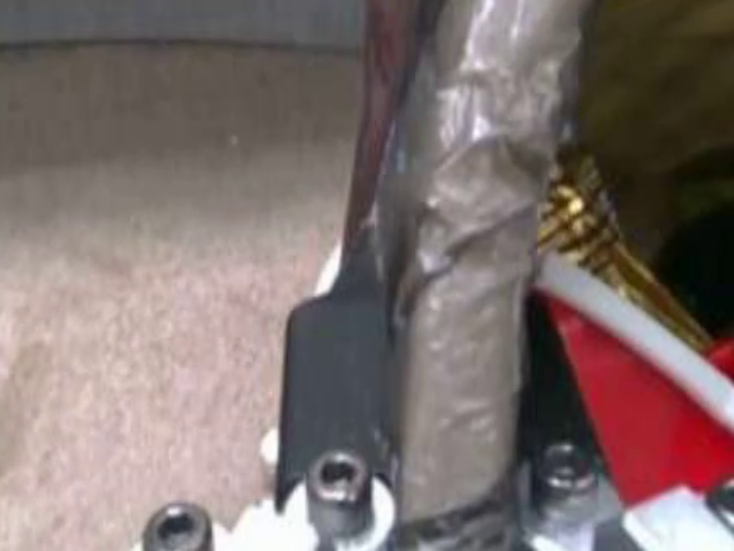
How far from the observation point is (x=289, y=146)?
1.974 feet

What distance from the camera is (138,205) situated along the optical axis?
568 millimetres

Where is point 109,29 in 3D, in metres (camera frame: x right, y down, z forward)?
(-0.209, -0.150, 0.654)

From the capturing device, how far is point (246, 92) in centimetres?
63.3

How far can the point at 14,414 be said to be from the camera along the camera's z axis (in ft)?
1.570

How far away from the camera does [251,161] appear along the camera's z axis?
0.593 metres

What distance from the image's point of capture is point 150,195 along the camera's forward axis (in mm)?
574

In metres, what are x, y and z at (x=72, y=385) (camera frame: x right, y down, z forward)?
(-0.178, 0.049, 0.490)

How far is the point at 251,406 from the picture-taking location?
48.6 cm

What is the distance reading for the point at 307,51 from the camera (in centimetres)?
65.7

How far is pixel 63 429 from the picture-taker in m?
0.474
